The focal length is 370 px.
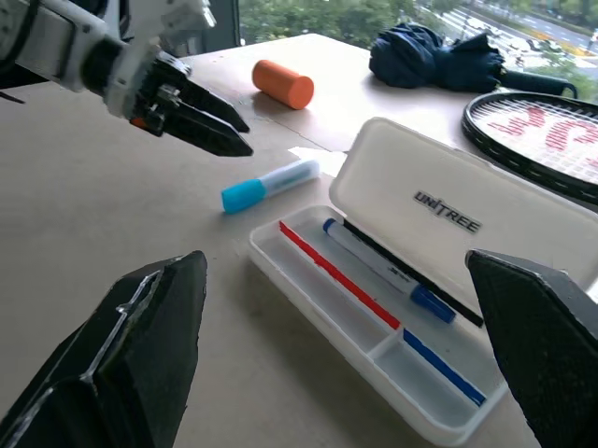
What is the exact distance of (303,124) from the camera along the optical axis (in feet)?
1.61

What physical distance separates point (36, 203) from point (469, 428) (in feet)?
1.27

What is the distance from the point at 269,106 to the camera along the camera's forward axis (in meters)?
0.53

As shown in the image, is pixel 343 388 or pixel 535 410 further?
pixel 343 388

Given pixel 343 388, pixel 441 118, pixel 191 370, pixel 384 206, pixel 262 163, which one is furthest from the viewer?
pixel 441 118

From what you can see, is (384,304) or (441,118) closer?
(384,304)

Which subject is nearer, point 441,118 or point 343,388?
point 343,388

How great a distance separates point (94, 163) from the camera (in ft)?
1.30

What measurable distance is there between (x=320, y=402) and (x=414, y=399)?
0.176 feet

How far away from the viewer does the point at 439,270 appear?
0.871 ft

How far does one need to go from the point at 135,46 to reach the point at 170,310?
0.26 m

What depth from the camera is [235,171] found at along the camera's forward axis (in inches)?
15.57

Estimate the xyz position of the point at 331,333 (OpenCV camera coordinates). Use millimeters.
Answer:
(24, 70, 236)

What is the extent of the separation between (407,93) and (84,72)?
489mm

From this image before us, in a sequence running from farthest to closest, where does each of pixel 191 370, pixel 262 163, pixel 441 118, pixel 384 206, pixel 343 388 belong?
1. pixel 441 118
2. pixel 262 163
3. pixel 384 206
4. pixel 343 388
5. pixel 191 370

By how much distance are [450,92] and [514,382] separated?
63.8 cm

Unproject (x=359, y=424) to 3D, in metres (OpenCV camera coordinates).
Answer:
(0.036, 0.110, 0.201)

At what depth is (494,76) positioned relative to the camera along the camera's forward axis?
2.047 feet

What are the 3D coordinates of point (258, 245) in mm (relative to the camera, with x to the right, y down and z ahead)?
(-30, 17, 304)

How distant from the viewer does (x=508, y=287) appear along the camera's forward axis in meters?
0.08

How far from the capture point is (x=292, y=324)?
0.25 m

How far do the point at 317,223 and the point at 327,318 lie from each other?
111mm

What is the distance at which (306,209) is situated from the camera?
0.33 meters
